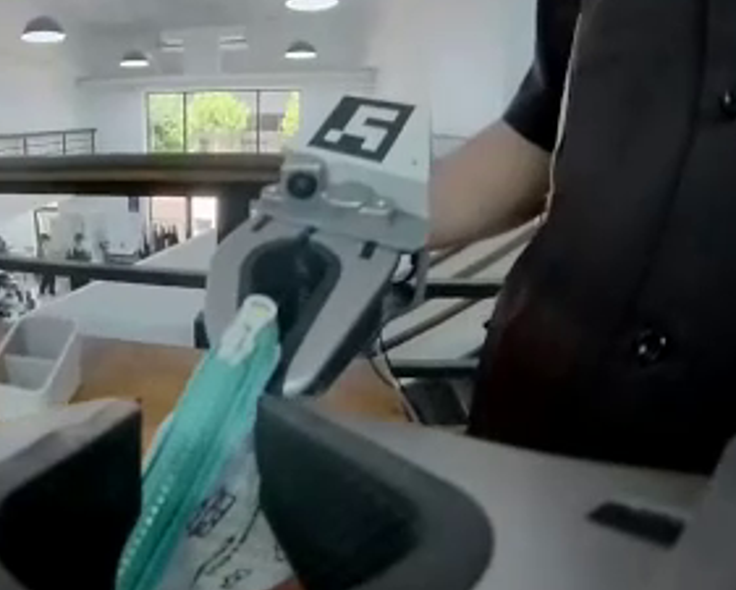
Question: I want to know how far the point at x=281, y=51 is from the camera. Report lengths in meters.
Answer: Roughly 4.569 m

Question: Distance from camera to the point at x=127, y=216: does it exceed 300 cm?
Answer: Yes

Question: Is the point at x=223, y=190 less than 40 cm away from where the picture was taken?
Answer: No

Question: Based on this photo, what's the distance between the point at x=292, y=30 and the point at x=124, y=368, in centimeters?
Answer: Roughly 524.4 cm

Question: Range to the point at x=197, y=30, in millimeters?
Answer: Roughly 4000 mm

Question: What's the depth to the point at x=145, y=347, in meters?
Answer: Roughly 0.551 m

